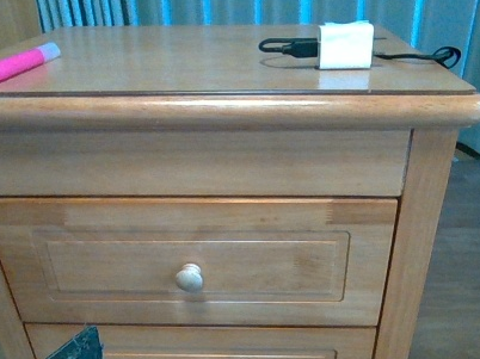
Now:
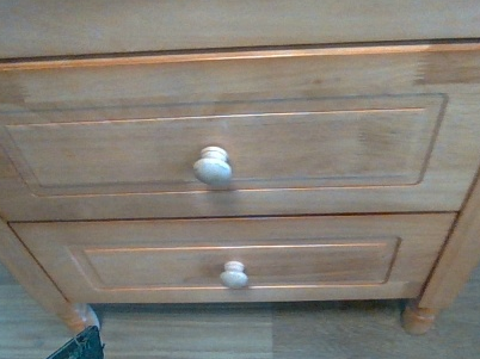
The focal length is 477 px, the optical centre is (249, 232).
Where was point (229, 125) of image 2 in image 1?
[203, 249]
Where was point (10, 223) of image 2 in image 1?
[25, 324]
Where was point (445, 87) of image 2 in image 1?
[347, 227]
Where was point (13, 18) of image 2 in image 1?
[71, 170]
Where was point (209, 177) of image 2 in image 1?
[186, 283]
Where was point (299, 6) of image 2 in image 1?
[249, 172]
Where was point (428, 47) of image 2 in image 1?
[331, 200]
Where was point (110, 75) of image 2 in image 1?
[126, 209]
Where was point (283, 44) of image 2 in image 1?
[240, 195]
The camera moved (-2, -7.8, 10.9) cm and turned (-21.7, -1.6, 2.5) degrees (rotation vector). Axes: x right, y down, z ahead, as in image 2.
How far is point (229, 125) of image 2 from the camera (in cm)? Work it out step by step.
In image 1: (203, 249)
Lens distortion: small
With the camera's turn undone = (203, 249) rotated by (21.7, 1.6, -2.5) degrees = (211, 64)
Shift in y = 64 - 125 = -61 px
Pixels from centre = 64 - 232 = -168 px
Depth = (focal length × move down - pixels from centre × move ahead) / shift = (477 × (-7.8) - (-168) × 10.9) / (-61) = (-3720.6 - (-1831.2)) / (-61) = -1889.4 / (-61) = 31.0 cm
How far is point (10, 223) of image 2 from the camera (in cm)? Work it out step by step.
In image 1: (25, 324)
Lens distortion: small
With the camera's turn undone = (25, 324) rotated by (21.7, 1.6, -2.5) degrees = (42, 151)
Shift in y = 151 - 223 = -72 px
Pixels from centre = 151 - 232 = -81 px
Depth = (focal length × move down - pixels from centre × move ahead) / shift = (477 × (-7.8) - (-81) × 10.9) / (-72) = (-3720.6 - (-882.9)) / (-72) = -2837.7 / (-72) = 39.4 cm
